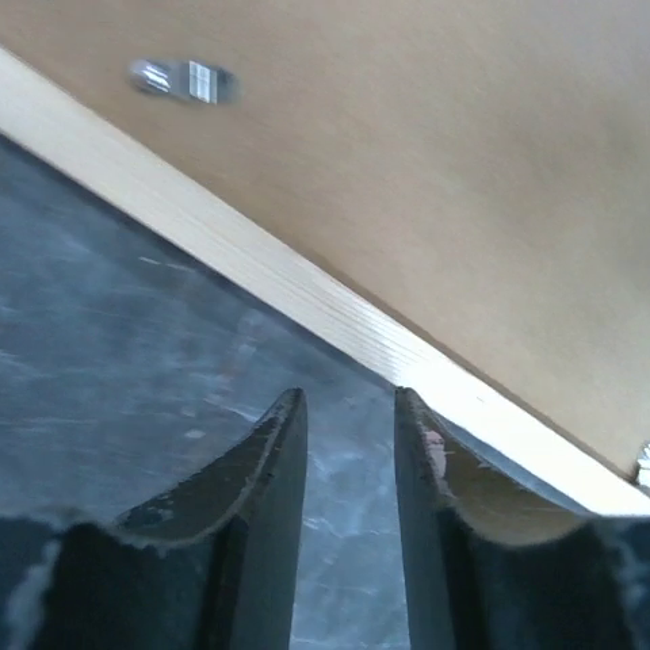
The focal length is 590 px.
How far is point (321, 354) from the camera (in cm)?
17.2
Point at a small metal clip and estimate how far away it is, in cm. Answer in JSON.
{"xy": [184, 80], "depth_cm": 13.7}
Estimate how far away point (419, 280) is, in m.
0.166
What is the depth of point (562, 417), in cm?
19.1
